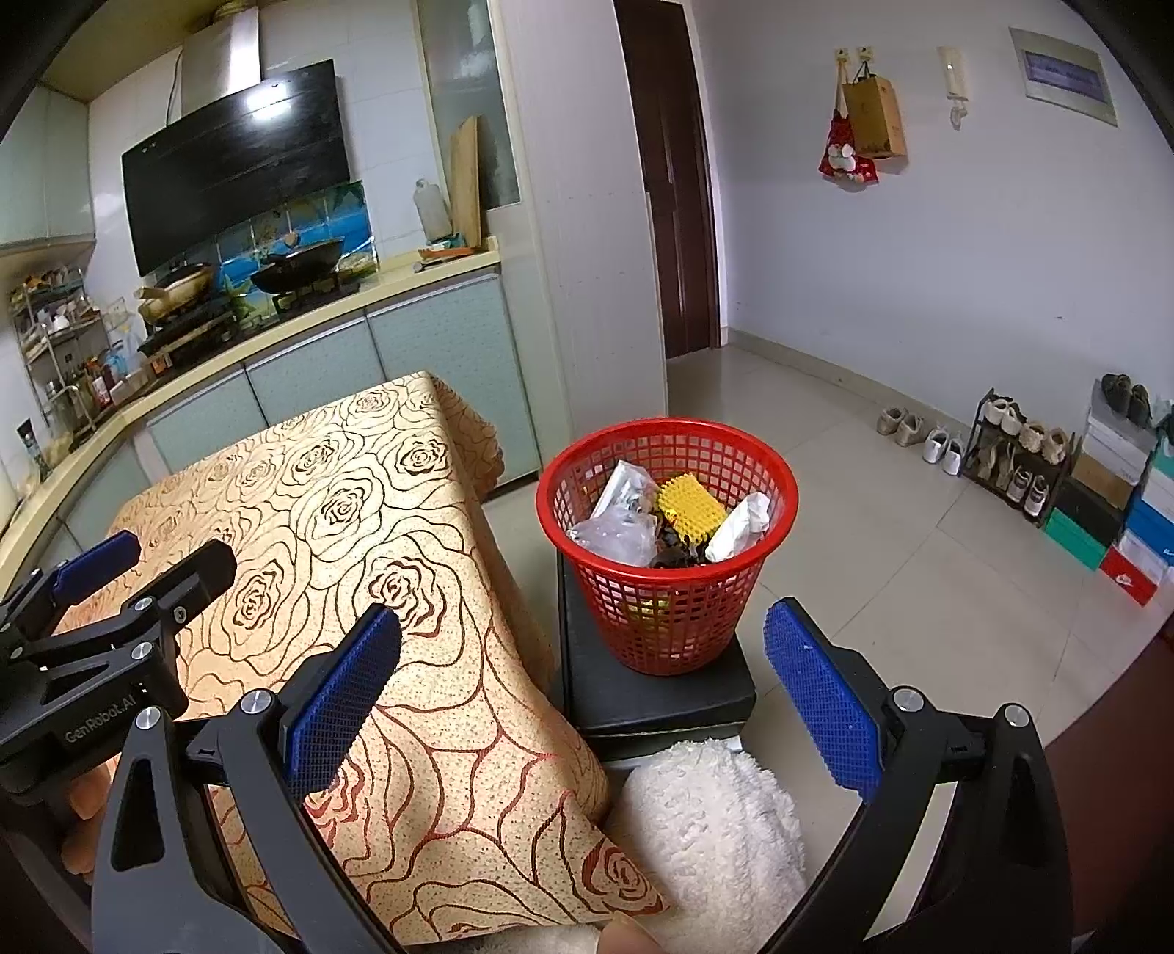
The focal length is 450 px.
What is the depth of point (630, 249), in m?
0.99
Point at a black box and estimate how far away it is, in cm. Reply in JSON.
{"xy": [651, 696], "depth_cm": 38.7}
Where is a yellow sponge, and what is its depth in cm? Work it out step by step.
Pixel: (689, 505)
Edges: (671, 525), (707, 491)
Span in the image = √((707 - 671)² + (525 - 491)²) = 50 px
True span ≈ 4.7 cm
Depth = focal length × true span / span in the image = 450 × 4.7 / 50 = 42.3 cm
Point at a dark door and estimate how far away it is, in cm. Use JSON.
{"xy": [673, 183], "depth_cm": 181.0}
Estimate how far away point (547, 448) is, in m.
1.40
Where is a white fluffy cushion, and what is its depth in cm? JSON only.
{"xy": [704, 829], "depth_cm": 22.1}
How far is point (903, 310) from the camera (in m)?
1.38
